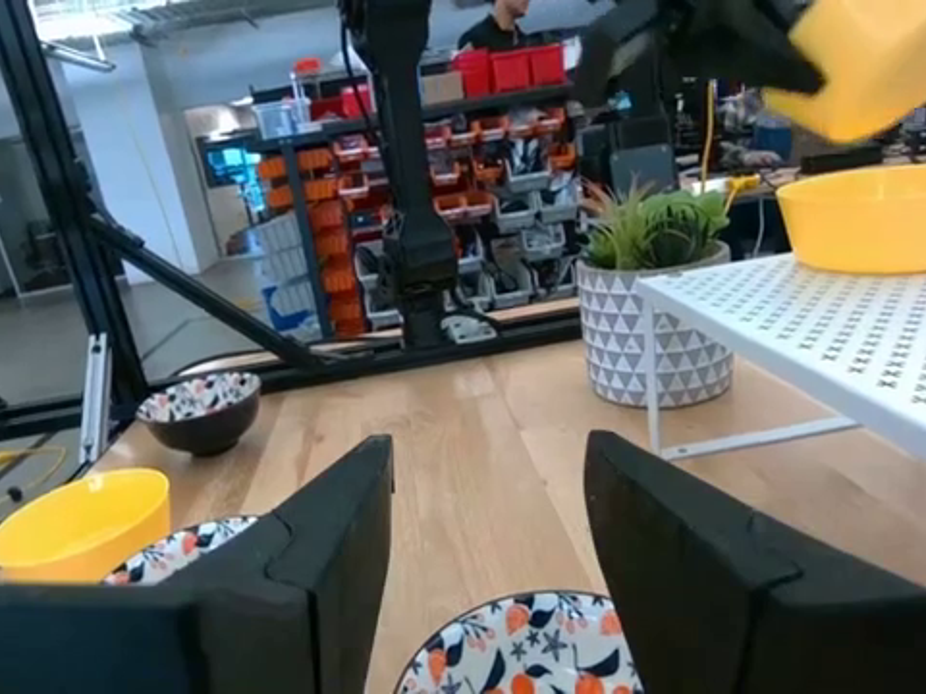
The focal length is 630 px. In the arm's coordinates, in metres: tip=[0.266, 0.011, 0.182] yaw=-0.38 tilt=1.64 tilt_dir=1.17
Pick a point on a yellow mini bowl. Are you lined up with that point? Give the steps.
Yellow mini bowl: at (122, 502)
Spot straight below the gripper: below the picture
Error right in the picture ≈ -0.269 m
Error up in the picture ≈ 0.319 m
Picture right, in the arm's axes = (cos(yaw), sin(yaw)) = (cos(-0.38), sin(-0.38)) = (0.929, -0.371)
Picture up, in the arm's axes = (-sin(yaw), cos(yaw)) = (0.371, 0.929)
Move = error right * picture right + error up * picture up = -0.269 * (0.929, -0.371) + 0.319 * (0.371, 0.929) = (-0.132, 0.396) m
Goal = tip + move = (0.266, 0.011) + (-0.132, 0.396) = (0.134, 0.407) m
Distance to move = sqrt((-0.132)^2 + 0.396^2) = 0.417 m
Lined up (within 0.02 m)? 0.417 >= 0.02, so no
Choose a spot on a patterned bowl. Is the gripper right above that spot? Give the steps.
Patterned bowl: at (539, 642)
Spot straight below the gripper: below the picture
Error right in the picture ≈ 0.012 m
Error up in the picture ≈ 0.122 m
Picture right, in the arm's axes = (cos(yaw), sin(yaw)) = (cos(-0.38), sin(-0.38)) = (0.929, -0.371)
Picture up, in the arm's axes = (-sin(yaw), cos(yaw)) = (0.371, 0.929)
Move = error right * picture right + error up * picture up = 0.012 * (0.929, -0.371) + 0.122 * (0.371, 0.929) = (0.056, 0.109) m
Goal = tip + move = (0.266, 0.011) + (0.056, 0.109) = (0.322, 0.120) m
Distance to move = sqrt(0.056^2 + 0.109^2) = 0.123 m
Lined up (within 0.02 m)? 0.123 >= 0.02, so no
